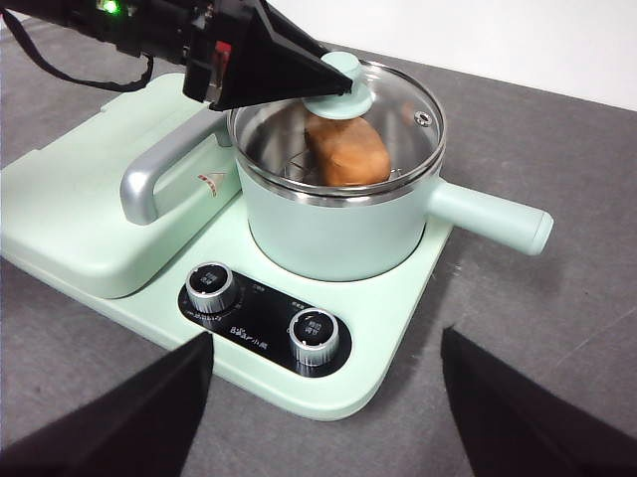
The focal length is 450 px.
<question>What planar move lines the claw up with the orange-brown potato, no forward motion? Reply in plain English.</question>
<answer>0.017 m to the right and 0.011 m up should do it.</answer>
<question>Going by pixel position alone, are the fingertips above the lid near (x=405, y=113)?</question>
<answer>No.</answer>
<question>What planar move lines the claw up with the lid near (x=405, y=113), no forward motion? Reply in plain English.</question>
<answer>0.061 m to the right and 0.036 m up should do it.</answer>
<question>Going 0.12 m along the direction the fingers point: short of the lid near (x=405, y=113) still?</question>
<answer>yes</answer>
